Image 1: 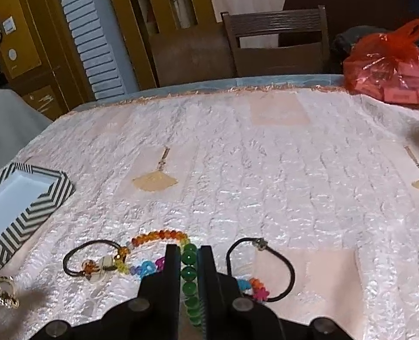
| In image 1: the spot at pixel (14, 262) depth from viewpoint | 27 centimeters. |
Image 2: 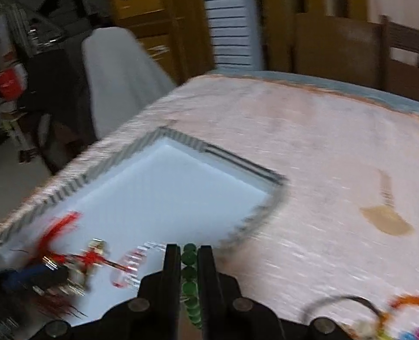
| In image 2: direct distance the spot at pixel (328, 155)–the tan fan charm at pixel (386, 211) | 13 centimeters. |
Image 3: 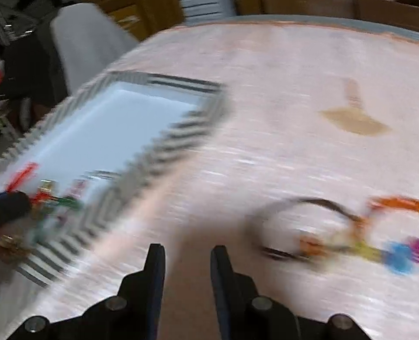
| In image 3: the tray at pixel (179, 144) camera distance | 23 centimeters. |
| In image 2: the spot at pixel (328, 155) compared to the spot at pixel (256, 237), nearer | The spot at pixel (256, 237). |
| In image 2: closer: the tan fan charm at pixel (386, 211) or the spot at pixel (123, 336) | The spot at pixel (123, 336). |
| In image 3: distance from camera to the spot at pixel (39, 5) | 271 centimeters. |
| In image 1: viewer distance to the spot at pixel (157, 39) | 103 centimeters. |
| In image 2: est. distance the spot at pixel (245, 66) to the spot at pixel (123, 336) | 123 centimeters. |
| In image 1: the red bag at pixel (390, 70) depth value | 40 centimeters. |
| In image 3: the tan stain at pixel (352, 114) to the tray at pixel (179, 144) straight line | 18 centimeters. |
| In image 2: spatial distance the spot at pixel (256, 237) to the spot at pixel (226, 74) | 52 centimeters. |
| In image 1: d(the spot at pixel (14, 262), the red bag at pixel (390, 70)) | 70 centimeters. |
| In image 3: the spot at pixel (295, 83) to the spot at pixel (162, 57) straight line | 29 centimeters. |
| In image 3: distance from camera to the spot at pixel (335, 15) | 77 centimeters. |
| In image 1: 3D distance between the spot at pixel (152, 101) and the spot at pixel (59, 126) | 30 centimeters. |
